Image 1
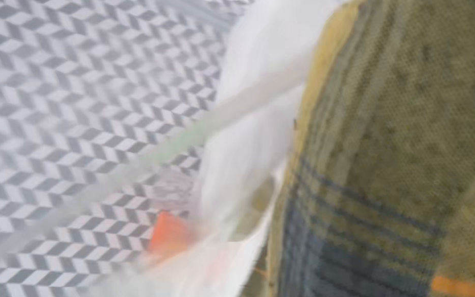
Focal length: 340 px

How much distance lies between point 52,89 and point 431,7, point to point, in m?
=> I'd say 0.728 metres.
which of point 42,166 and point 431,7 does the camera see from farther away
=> I'd go with point 42,166.
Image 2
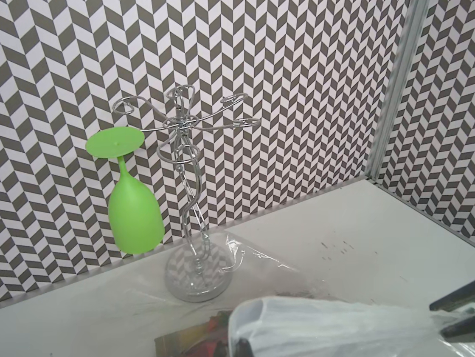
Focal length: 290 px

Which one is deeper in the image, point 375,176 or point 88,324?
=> Farther: point 375,176
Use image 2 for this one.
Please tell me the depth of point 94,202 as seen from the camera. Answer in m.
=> Estimated at 0.539 metres.
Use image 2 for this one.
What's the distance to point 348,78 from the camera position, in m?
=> I'd estimate 0.743 metres.
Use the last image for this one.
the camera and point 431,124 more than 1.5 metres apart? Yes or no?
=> no
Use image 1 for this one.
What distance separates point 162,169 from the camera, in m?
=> Its depth is about 0.742 metres.
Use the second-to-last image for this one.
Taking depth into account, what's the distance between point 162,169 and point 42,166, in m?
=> The distance is about 0.201 metres.
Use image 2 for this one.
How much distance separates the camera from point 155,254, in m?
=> 0.654 metres, roughly.
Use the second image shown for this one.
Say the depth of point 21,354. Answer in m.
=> Maybe 0.456 metres.
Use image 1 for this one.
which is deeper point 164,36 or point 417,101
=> I think point 164,36.
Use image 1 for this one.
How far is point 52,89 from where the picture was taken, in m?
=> Depth: 0.686 metres.
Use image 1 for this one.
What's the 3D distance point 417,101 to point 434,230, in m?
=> That's roughly 0.021 metres.
